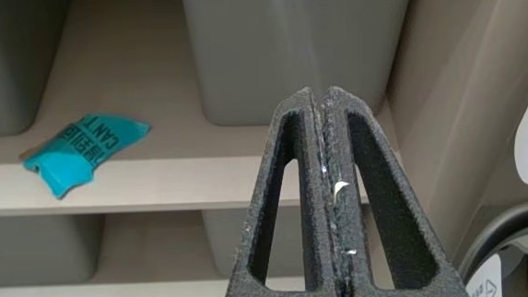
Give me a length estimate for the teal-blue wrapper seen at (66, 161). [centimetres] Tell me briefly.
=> Tip to tip, the teal-blue wrapper seen at (66, 161) measures about 12.3 centimetres.
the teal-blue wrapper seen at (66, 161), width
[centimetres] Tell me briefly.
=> Side to side, the width of the teal-blue wrapper seen at (66, 161) is about 6.4 centimetres.
